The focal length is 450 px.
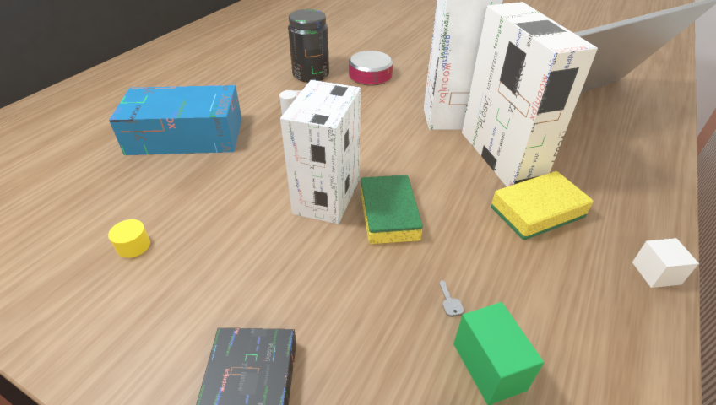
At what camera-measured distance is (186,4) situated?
3.395 ft

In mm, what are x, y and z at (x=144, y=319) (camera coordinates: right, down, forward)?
(-224, 123, 467)

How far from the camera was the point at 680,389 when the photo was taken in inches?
16.44

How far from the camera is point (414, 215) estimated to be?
548 mm

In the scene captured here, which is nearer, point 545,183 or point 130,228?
point 130,228

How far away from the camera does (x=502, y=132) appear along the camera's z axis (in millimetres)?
613

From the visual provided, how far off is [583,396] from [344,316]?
238 mm

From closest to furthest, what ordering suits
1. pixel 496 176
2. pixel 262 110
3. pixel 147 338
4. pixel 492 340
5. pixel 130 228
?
1. pixel 492 340
2. pixel 147 338
3. pixel 130 228
4. pixel 496 176
5. pixel 262 110

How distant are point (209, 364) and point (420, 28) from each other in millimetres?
904

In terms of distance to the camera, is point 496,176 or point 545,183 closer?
point 545,183

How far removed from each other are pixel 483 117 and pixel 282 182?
1.011ft

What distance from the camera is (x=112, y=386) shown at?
0.414m

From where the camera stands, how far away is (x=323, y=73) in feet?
2.775

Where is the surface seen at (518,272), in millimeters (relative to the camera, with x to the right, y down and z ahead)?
(186, 81, 518)

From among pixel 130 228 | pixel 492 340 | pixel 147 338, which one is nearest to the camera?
pixel 492 340

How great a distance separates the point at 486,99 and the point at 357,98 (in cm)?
21.2

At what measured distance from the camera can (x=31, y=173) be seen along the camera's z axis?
642 mm

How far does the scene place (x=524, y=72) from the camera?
0.543 metres

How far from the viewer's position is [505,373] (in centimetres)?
37.0

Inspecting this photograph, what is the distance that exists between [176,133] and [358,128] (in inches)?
11.09

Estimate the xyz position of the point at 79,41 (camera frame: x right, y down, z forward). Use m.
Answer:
(-0.531, -0.307, 0.851)

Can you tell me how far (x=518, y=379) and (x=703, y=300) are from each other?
103.8 cm
